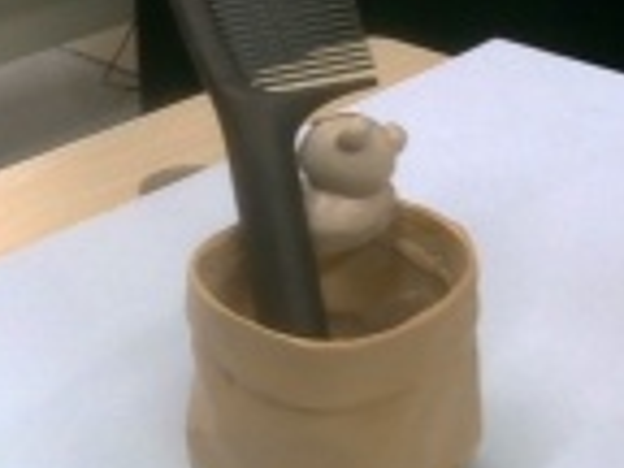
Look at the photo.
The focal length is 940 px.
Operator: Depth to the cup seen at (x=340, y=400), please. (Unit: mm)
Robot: Close to 226 mm.
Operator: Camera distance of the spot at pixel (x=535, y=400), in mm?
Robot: Looks like 325 mm.
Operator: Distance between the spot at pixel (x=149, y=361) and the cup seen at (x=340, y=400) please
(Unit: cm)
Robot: Estimated: 11.9 cm.
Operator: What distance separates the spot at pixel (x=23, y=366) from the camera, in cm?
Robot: I'd say 31.9 cm.
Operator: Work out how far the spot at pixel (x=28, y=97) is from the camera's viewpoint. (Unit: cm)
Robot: 201.0 cm, roughly.
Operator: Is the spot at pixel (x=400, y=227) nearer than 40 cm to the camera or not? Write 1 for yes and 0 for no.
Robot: 1
